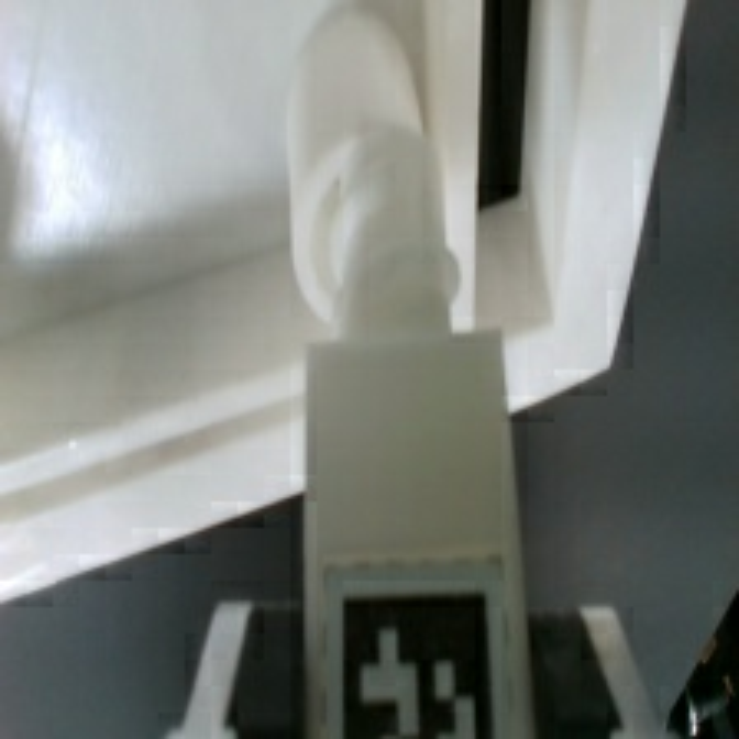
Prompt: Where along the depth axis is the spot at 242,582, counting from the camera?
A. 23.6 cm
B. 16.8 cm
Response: A

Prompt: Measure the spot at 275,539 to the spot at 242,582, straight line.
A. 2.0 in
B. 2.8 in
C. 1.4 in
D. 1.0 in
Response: D

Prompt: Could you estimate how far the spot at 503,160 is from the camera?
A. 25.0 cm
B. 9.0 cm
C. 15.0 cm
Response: C

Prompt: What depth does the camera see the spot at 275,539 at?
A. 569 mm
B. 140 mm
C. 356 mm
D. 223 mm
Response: D

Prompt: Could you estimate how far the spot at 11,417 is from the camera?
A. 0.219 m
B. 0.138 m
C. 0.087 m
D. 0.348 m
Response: B

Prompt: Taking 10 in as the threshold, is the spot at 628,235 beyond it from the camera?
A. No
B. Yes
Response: A

